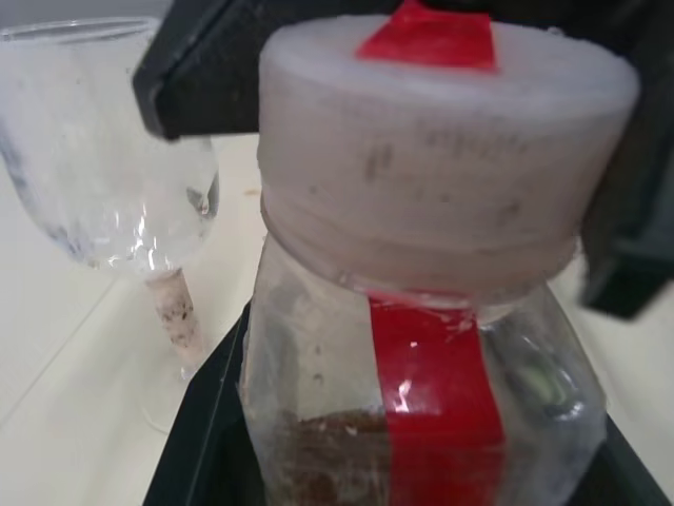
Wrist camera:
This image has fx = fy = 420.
> What distance is the spot at pixel [67, 373] from the camera at? Spell it out.
nine inches
> Give the depth of the spot at pixel [155, 283] relative to the camera. Spell it out.
seven inches
> Distance of the spot at pixel [61, 328] from the lens? Spell it out.
ten inches
> which one is more distant the spot at pixel [174, 317] or the spot at pixel [47, 380]
the spot at pixel [47, 380]
> Find which of the spot at pixel [197, 416] and the spot at pixel [111, 257] lies farther from the camera.
the spot at pixel [111, 257]
> Judging from the image, how far is the spot at pixel [155, 283] from the spot at pixel [61, 328]? Spell it out.
five inches
